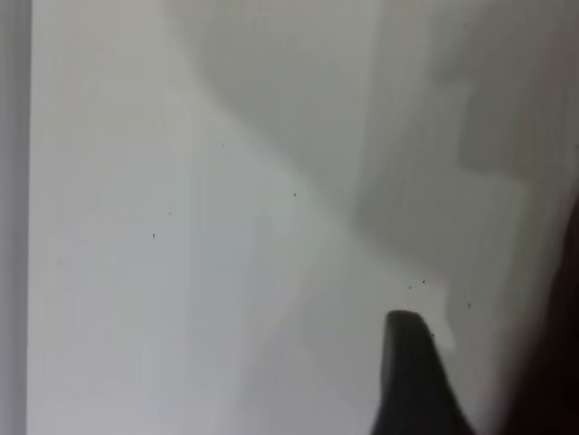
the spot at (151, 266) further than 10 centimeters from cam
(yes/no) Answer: yes
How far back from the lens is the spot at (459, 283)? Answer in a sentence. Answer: The camera's distance to the spot at (459, 283) comes out to 20.9 centimeters.
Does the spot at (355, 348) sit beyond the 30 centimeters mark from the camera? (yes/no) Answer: no
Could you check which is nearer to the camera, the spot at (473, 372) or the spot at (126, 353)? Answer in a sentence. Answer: Checking the spot at (473, 372) against the spot at (126, 353), the one with less depth is the spot at (473, 372).
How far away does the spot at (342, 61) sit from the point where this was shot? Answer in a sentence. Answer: The camera's distance to the spot at (342, 61) comes out to 22.8 centimeters.
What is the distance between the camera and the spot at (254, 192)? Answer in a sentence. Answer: The spot at (254, 192) appears at a camera distance of 25.0 centimeters.
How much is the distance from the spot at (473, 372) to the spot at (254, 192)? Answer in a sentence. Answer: In the real scene, the spot at (473, 372) and the spot at (254, 192) are separated by 11.7 centimeters, point to point.
